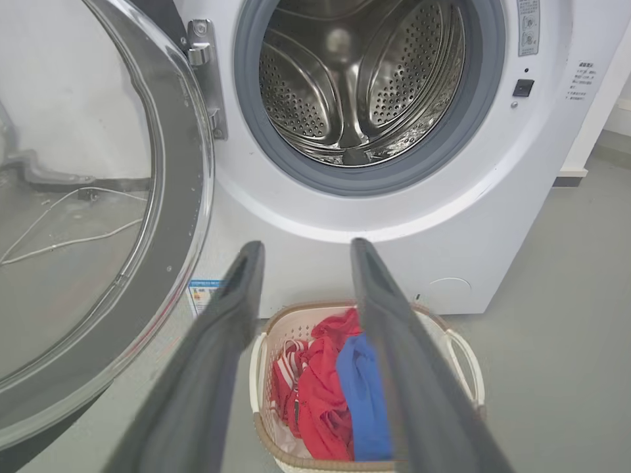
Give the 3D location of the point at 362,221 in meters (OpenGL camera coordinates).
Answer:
(0.077, 0.024, -0.534)

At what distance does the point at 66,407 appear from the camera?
232mm

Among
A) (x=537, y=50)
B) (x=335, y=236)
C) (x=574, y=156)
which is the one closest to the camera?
(x=537, y=50)

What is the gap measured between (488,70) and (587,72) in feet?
0.40

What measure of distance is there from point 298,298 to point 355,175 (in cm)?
26.6

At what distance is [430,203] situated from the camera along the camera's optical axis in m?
0.52

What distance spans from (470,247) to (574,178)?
959 millimetres

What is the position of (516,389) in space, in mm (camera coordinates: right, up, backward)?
(370, -282, -584)

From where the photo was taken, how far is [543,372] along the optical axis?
60.8 cm

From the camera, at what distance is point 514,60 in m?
0.39

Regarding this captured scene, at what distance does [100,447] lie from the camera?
0.51 m

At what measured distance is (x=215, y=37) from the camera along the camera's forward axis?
370 mm

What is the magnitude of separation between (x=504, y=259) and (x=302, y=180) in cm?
39.6

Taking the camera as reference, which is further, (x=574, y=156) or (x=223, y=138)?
(x=574, y=156)

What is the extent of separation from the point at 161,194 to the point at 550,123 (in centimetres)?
49.2

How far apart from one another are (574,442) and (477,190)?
0.45 meters

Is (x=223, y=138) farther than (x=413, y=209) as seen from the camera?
No

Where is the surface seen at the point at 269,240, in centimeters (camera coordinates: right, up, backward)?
(-7.5, -0.6, -53.0)

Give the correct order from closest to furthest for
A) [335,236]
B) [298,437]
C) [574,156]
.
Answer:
[298,437]
[335,236]
[574,156]

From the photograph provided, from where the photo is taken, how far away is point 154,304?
1.033 ft

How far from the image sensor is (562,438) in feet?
1.69

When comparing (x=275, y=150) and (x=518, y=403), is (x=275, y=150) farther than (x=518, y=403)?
No

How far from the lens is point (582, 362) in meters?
0.62
